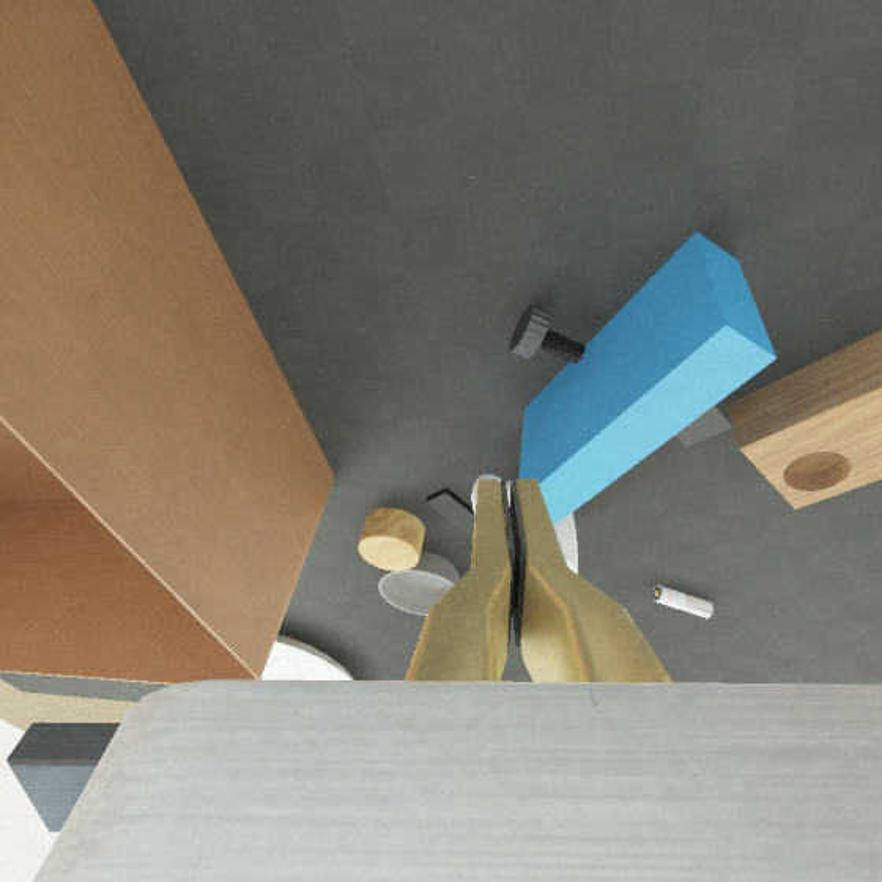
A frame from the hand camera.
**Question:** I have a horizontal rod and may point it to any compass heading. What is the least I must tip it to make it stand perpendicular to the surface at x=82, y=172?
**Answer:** 0°

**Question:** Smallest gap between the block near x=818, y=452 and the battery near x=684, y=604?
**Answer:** 16.2 cm

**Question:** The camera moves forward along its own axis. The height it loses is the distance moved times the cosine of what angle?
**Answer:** 46°

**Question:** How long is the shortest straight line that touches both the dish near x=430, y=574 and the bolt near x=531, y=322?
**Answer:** 24.0 cm

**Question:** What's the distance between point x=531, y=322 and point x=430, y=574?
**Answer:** 26.8 cm

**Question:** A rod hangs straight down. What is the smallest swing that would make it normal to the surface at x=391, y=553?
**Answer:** 0°

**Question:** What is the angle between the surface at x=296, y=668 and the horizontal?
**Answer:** 0°

